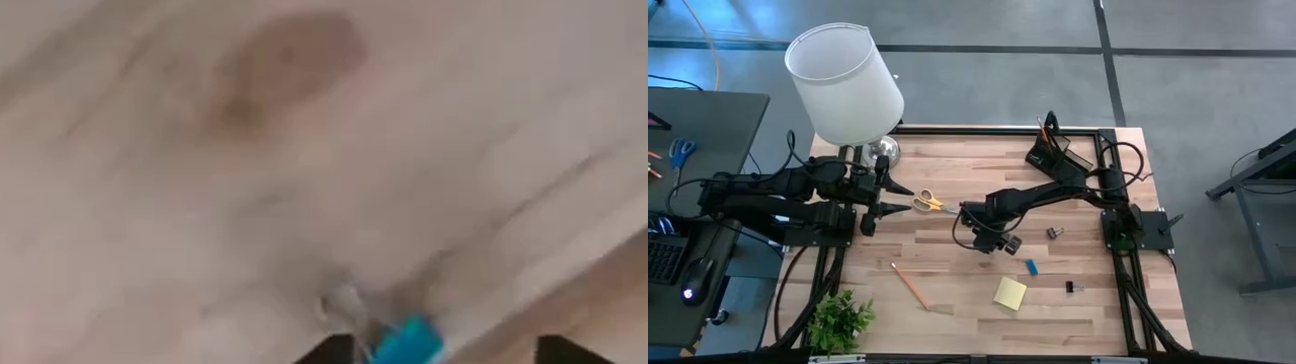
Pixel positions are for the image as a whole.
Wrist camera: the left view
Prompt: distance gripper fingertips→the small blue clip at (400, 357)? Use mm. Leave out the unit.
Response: 10

